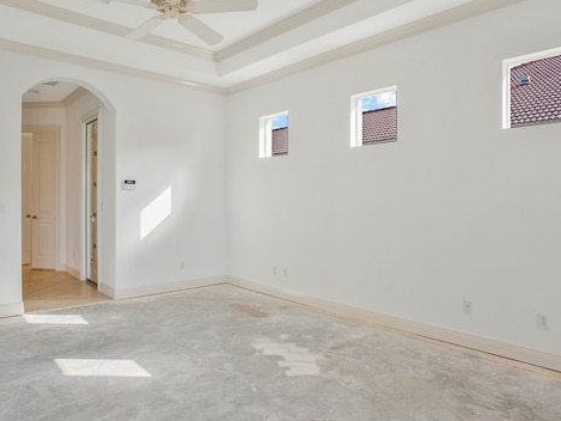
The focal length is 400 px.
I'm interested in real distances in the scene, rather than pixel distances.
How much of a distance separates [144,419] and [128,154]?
142 inches

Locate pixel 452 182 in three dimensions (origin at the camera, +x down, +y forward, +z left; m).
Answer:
(-0.26, 3.61, -1.54)

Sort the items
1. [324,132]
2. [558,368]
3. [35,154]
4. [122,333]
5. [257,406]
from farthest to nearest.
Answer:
[35,154] > [324,132] > [122,333] > [558,368] > [257,406]

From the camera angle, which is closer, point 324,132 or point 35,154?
point 324,132

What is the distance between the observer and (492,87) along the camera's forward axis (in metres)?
3.33

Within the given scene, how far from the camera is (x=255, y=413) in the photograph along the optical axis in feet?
8.15

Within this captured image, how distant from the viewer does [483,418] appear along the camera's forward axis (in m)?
2.43

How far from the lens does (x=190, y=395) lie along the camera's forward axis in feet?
8.85

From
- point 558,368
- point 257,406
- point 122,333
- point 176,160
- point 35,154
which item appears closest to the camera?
point 257,406

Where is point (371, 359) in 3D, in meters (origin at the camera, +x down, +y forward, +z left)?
(1.19, 3.28, -0.73)

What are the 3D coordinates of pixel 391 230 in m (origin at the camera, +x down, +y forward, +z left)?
(0.19, 4.09, -1.12)

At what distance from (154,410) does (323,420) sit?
1.02 m

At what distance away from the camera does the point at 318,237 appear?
4858 millimetres

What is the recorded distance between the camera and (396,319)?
4.05 m

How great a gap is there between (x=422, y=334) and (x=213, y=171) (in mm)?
3685

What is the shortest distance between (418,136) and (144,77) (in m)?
3.60

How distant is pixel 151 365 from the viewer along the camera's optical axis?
3169 mm

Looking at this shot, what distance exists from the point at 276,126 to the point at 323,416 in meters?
3.95

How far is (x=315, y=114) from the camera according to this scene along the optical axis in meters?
4.83

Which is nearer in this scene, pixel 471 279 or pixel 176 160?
pixel 471 279

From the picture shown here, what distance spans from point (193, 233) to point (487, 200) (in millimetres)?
3908

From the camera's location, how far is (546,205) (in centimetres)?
308

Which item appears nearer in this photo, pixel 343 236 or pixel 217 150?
pixel 343 236
